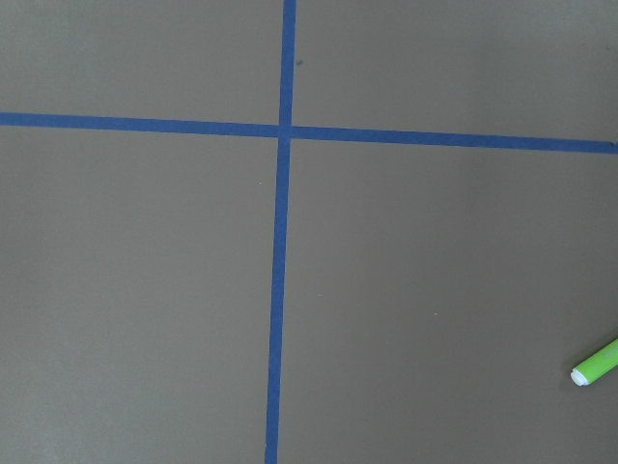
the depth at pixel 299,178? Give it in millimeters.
It's roughly 359 mm from the lens.
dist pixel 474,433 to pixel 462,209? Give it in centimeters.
approx 18.5 cm
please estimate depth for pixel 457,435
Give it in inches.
Estimated at 14.5 in.
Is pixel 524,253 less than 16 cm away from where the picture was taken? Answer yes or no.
no
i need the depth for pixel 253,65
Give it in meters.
It's roughly 0.355 m from the lens.
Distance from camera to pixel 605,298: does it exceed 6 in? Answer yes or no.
yes
